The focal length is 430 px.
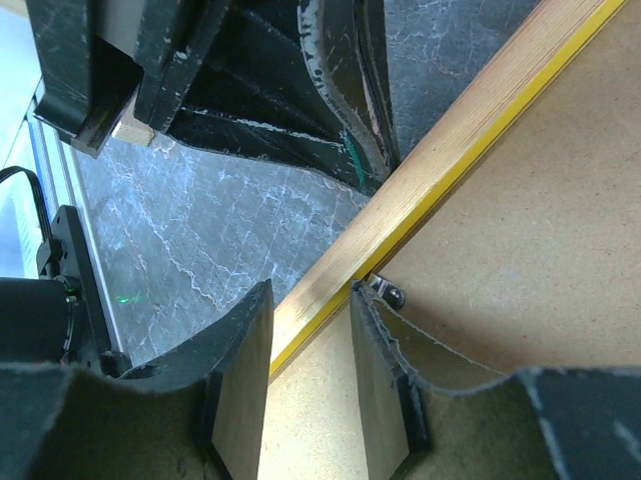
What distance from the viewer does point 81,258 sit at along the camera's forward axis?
1.072 feet

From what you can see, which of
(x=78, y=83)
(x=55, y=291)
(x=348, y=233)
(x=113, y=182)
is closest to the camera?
(x=78, y=83)

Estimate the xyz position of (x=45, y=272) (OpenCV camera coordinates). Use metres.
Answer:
(-0.228, 0.027, 0.354)

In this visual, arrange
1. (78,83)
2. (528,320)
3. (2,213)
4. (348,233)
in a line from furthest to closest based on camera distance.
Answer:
(2,213) → (348,233) → (528,320) → (78,83)

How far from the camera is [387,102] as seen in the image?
0.126 m

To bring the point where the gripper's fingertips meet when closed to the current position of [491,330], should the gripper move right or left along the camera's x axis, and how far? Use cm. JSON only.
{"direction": "right", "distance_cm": 5.2}

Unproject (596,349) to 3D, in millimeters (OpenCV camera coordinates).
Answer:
(69, 27, 107)

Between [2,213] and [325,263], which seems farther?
[2,213]

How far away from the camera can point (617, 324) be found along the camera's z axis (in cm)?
10.5

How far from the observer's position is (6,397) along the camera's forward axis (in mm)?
32

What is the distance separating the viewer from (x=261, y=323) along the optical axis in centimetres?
11.4

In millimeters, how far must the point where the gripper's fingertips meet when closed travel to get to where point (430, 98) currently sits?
82

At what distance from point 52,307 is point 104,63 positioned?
0.805 ft

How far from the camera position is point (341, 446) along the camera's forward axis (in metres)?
0.151

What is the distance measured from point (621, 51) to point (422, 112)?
6.3 centimetres

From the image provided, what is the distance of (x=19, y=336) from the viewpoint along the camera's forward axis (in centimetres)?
27.3

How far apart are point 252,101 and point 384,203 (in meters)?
0.053

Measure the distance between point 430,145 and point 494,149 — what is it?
19mm

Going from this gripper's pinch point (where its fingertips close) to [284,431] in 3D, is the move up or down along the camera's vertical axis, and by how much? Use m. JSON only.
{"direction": "down", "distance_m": 0.058}

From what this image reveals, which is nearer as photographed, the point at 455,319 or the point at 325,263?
the point at 455,319

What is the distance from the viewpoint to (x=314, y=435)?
0.159 meters

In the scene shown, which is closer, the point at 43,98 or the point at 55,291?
the point at 43,98

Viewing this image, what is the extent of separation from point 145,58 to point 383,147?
7.3 centimetres

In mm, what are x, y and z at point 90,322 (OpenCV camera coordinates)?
(-157, 57, 293)

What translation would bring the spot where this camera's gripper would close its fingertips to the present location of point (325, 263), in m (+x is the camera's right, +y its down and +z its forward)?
(0.005, -0.009, 0.006)

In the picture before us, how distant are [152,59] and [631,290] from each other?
4.64 inches

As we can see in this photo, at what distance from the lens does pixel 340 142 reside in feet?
0.430
